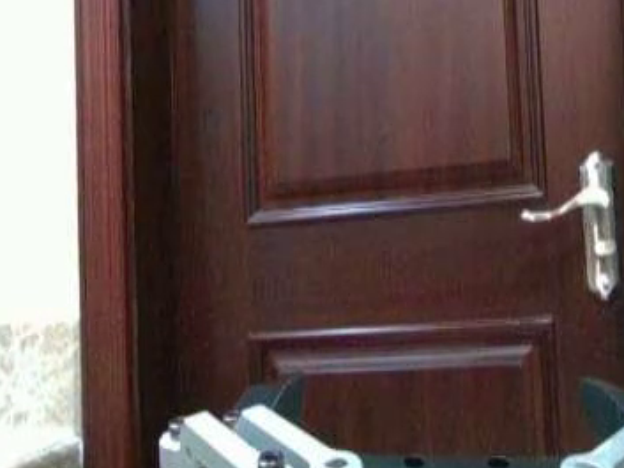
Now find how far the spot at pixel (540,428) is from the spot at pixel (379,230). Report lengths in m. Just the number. 0.299
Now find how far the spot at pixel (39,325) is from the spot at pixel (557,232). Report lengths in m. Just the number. 0.712
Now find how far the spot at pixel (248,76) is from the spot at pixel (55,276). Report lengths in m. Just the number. 0.337
